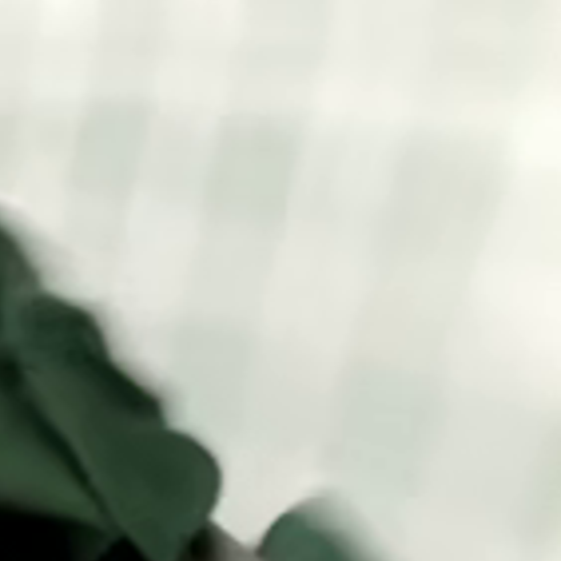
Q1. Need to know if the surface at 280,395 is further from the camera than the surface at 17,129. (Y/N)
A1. N.

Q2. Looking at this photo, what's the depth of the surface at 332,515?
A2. 0.327 m.

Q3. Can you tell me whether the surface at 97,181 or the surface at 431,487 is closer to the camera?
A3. The surface at 431,487.

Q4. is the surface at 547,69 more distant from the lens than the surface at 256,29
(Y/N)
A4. N.

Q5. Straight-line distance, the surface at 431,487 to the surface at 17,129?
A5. 0.250 m.

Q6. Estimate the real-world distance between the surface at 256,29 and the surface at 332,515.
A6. 0.181 m.

